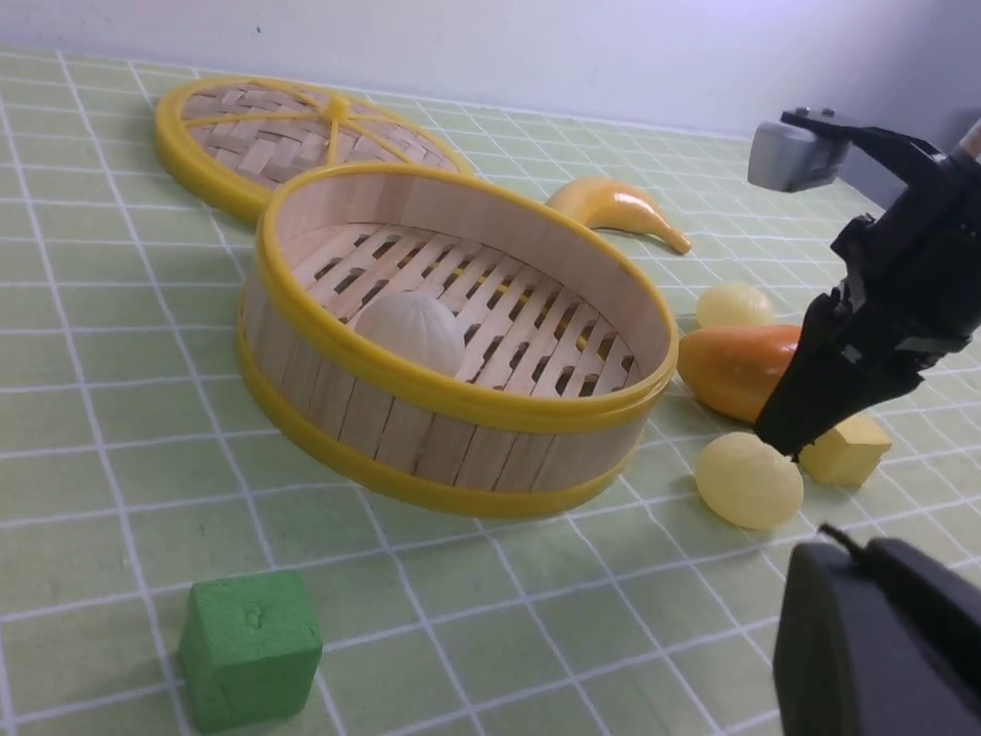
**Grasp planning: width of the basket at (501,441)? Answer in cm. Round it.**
19

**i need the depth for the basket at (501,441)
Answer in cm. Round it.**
38

